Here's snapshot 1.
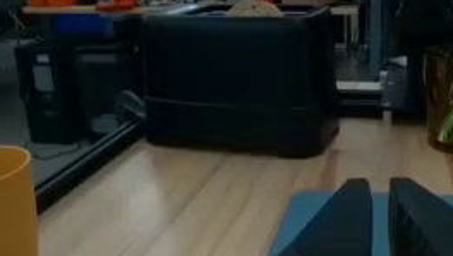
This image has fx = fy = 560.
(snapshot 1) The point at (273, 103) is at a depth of 0.6 meters.
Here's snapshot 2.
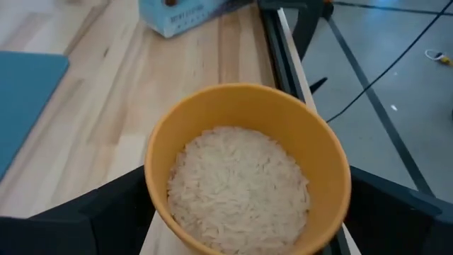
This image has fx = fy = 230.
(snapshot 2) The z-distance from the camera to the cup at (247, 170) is 0.1 meters.
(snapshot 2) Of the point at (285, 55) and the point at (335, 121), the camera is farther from the point at (335, 121).
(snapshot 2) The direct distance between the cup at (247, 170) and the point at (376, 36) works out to 2.4 meters.
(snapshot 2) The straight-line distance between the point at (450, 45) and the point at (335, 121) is 1.7 meters.
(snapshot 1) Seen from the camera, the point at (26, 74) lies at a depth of 3.2 meters.
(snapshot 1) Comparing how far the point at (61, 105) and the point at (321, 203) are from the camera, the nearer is the point at (321, 203).
